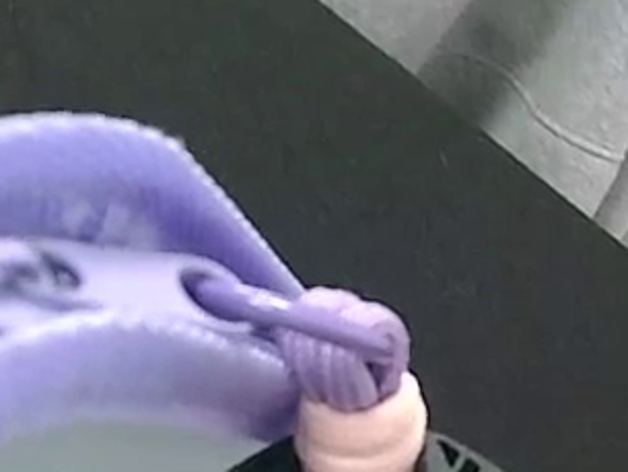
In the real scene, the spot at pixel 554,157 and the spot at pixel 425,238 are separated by 30.1 cm, point to point.
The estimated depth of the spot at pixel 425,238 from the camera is 40.8 cm.
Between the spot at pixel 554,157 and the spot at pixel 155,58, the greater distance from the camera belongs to the spot at pixel 554,157.
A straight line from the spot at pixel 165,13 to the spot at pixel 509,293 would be 19.7 cm long.
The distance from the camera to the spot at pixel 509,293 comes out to 40.6 cm.
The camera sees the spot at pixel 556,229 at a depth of 44.2 cm.
